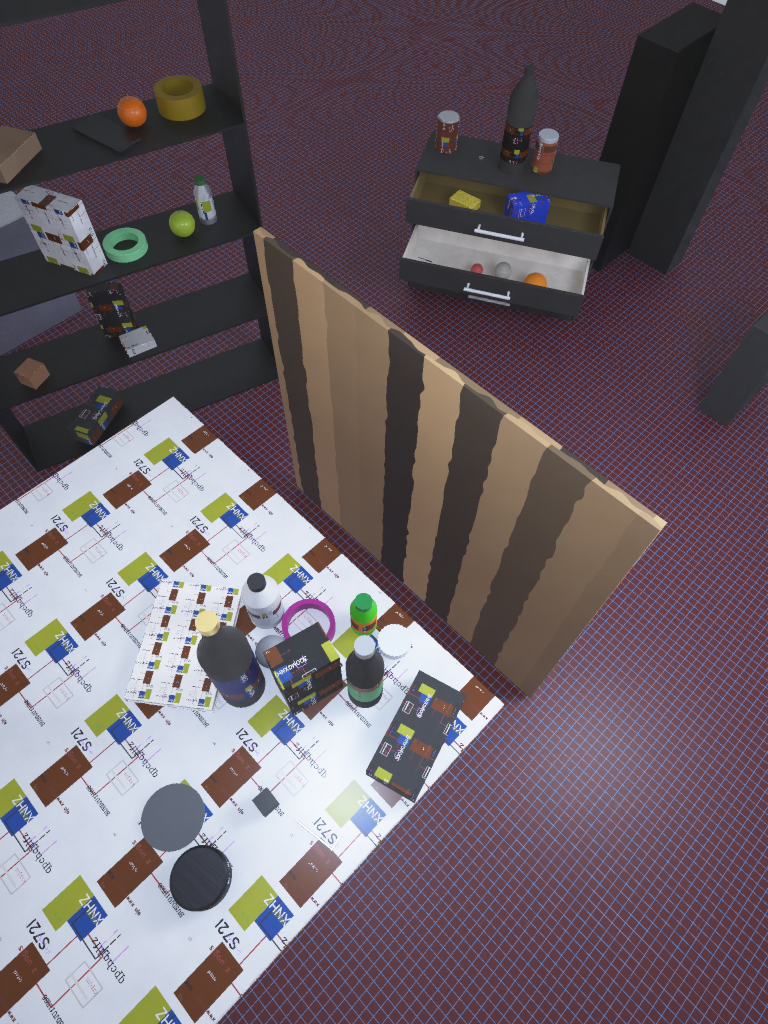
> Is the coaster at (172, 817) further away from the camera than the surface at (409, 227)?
no
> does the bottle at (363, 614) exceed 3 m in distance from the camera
no
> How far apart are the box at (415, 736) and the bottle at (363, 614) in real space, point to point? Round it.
0.2 m
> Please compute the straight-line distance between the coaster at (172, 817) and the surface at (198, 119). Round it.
1.6 m
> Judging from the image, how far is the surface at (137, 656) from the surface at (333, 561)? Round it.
0.4 m
